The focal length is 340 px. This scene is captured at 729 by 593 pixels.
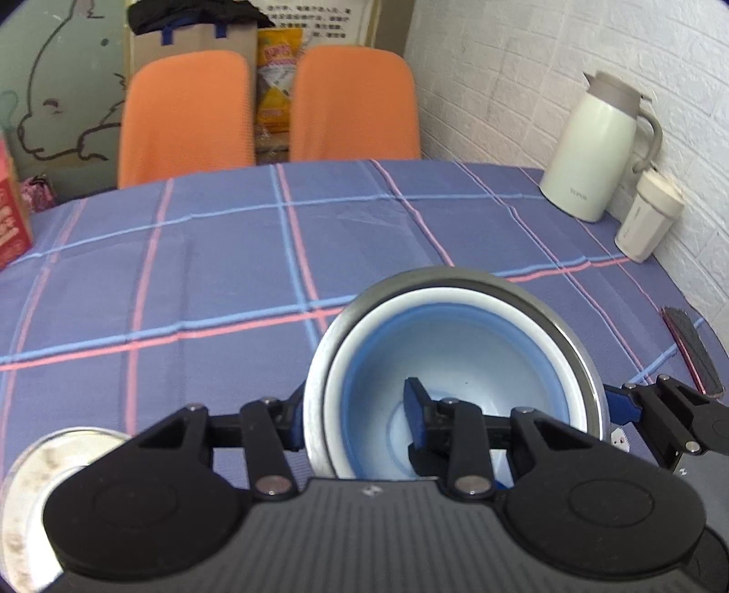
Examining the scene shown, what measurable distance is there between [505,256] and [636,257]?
281 millimetres

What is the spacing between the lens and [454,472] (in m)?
0.066

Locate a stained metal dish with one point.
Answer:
[41,484]

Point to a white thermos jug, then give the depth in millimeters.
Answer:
(592,151), 415 millimeters

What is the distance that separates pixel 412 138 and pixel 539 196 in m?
0.513

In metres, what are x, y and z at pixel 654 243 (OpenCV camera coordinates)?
(0.447, -0.095, 0.403)

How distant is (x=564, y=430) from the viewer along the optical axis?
83 mm

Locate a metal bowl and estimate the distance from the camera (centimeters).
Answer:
(565, 338), 15.0 centimeters

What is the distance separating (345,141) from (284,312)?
0.724 metres

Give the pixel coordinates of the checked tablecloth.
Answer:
(205,256)

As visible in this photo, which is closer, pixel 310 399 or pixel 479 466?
pixel 479 466

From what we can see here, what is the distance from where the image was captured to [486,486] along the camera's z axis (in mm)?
59

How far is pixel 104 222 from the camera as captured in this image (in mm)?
306

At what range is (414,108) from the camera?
0.858 meters

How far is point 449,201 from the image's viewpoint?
43.2 cm

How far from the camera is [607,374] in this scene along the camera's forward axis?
26.7cm

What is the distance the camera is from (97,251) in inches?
10.74

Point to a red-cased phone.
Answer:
(693, 351)

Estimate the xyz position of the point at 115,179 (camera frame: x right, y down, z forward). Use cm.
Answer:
(-112.2, -52.9, 105.8)

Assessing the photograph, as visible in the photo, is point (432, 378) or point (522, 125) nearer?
point (432, 378)

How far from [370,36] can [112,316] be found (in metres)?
1.331

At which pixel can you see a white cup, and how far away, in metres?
(647,224), 0.389 metres

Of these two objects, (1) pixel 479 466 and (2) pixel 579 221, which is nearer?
(1) pixel 479 466
